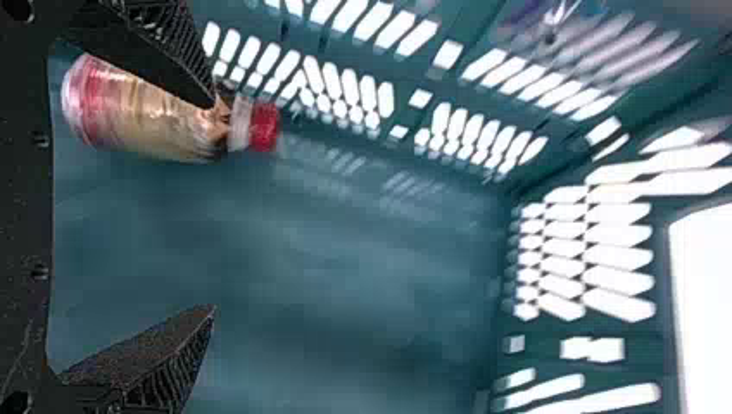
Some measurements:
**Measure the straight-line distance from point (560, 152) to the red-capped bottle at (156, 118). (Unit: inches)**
About 11.3 in.

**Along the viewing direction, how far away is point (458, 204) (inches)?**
About 13.7 in.

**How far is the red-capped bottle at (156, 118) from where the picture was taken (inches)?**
About 9.6 in.

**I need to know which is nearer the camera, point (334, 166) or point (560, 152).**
Point (560, 152).

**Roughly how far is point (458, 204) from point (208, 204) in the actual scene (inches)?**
About 8.6 in.

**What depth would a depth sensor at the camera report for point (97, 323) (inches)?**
About 10.2 in.

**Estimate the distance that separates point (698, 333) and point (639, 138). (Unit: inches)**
About 4.6 in.

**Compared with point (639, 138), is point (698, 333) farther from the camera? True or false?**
False.

